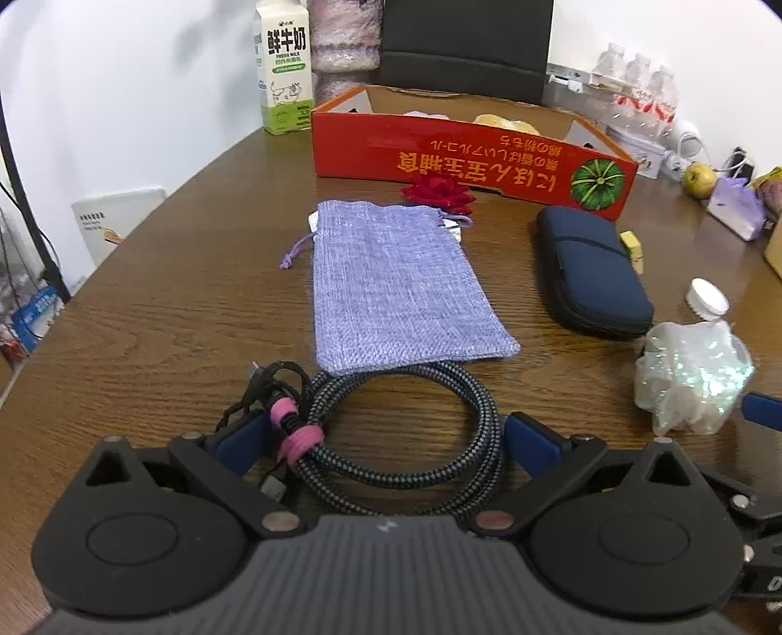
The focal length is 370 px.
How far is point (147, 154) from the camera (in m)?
0.661
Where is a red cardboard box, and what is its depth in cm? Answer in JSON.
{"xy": [362, 131], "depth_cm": 30.0}
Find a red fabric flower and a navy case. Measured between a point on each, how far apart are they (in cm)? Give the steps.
Red fabric flower: at (441, 190), depth ≈ 26.9 cm
Navy case: at (590, 285), depth ≈ 19.0 cm
Offset across the image ≈ 11.3 cm
Depth offset = 26.9 − 19.0 = 7.9 cm
Straight-line distance = √(offset across the image² + depth offset²) = √(11.3² + 7.9²) = 13.8 cm
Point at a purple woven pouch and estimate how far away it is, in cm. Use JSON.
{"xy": [400, 296], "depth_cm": 18.8}
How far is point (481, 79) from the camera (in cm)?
44.2
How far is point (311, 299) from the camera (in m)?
0.211
